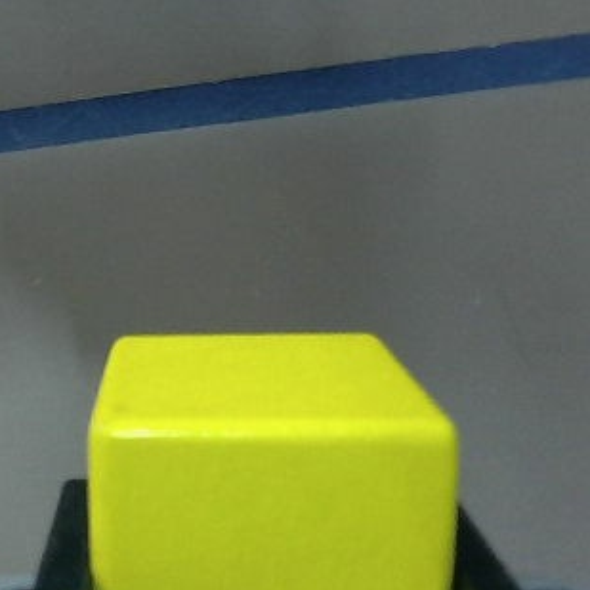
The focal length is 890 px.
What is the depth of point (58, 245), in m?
0.226
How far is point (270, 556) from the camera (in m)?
0.119
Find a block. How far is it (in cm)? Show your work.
Position in the image: (272, 472)
Edge pixels: (90, 517), (453, 517)
Apparent size = 453 - 90 = 363 px
Real size ≈ 4.8 cm
Depth = focal length * real size / apparent size = 890 * 4.8 / 363 = 11.8 cm
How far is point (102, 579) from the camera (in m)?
0.120
